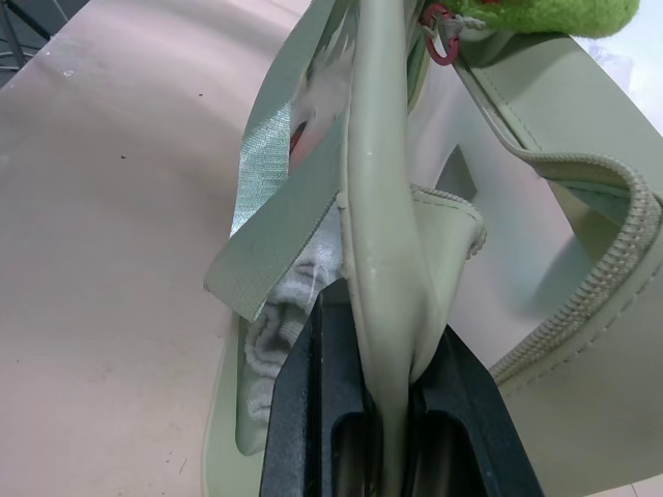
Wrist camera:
- I'd like to know how much farther point column 99, row 196 is than point column 16, row 320 from where the camera is. Report lengths in cm. Digits only.
= 5.3
- I'd like to know how much farther point column 142, row 422 is than point column 649, row 444 from where the camera is. Report lengths in cm. Digits only.
= 7.5
- I'd like to know how much farther point column 151, row 60 is than point column 388, row 304 from where the camera is. Report lengths in cm. Digits only.
= 25.0
- Estimate the camera's range to point column 59, row 136. Report lengths in cm. Digits only.
= 23.6
